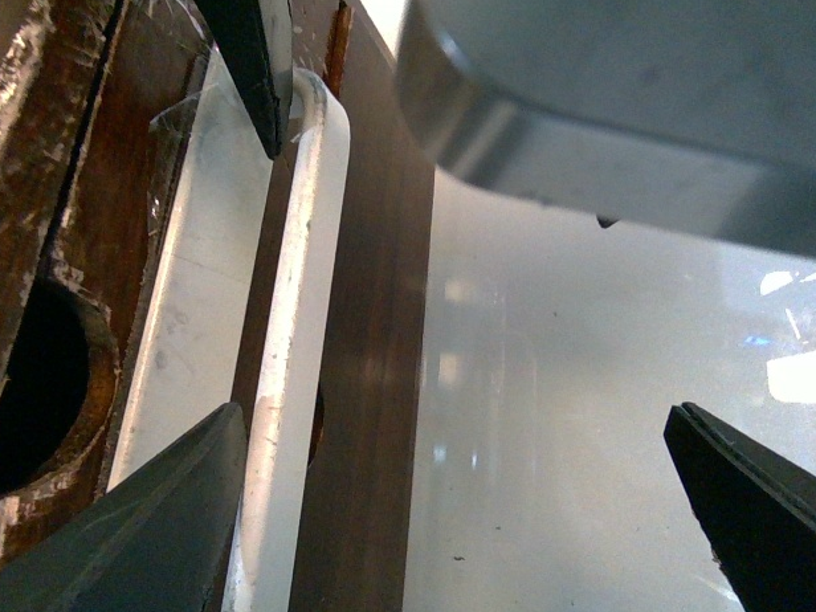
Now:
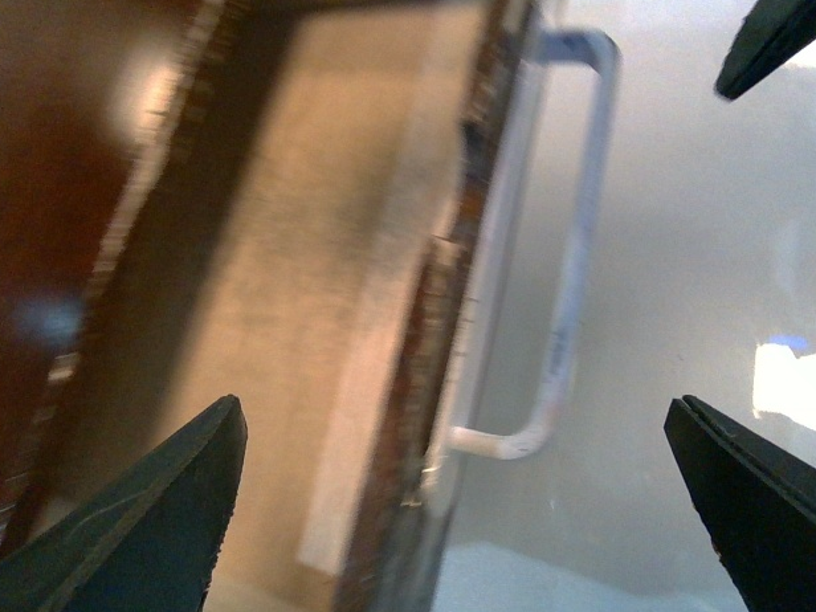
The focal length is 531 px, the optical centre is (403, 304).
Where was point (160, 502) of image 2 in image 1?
on the gripper
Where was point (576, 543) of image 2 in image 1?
out of view
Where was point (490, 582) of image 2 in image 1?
out of view
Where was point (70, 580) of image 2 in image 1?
on the gripper
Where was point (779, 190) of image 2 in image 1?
out of view
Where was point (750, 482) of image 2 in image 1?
on the gripper
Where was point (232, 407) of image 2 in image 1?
on the gripper
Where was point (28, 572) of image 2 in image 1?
on the gripper
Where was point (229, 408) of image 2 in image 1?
on the gripper
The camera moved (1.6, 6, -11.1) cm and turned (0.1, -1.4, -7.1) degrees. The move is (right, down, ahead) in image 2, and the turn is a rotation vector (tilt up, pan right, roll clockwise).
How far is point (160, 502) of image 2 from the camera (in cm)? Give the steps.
In image 1: it moves with the camera, so can't triangulate
Depth ≈ 7.2 cm
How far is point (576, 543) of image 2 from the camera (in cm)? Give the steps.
In image 1: out of view, so can't triangulate
Depth ≈ 29.2 cm
